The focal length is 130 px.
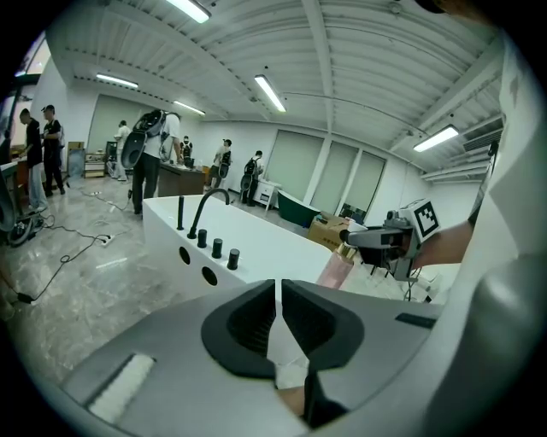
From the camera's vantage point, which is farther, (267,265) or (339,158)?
(339,158)

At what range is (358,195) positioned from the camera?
3302mm

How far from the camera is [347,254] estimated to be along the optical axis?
0.222m

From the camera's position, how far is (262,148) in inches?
160.16

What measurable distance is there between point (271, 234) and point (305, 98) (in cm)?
317.4

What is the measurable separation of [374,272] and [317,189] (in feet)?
8.780

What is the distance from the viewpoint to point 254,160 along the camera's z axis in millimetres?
3319

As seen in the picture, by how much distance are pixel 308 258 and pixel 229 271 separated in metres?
0.516

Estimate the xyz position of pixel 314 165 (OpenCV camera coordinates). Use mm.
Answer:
(1171, -1576, 3656)

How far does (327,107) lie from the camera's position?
2.051 meters

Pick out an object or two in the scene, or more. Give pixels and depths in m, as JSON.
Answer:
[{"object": "bottle", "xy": [334, 271], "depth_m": 0.224}]

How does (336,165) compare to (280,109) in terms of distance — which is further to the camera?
(336,165)

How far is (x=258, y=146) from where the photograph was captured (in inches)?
161.85

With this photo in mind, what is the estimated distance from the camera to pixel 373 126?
221.5 centimetres

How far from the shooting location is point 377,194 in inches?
118.75

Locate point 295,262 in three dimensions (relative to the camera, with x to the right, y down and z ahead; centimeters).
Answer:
(11.7, 26.7, 72.8)

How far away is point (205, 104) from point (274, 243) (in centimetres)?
520.2

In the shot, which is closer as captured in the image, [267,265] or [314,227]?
[267,265]
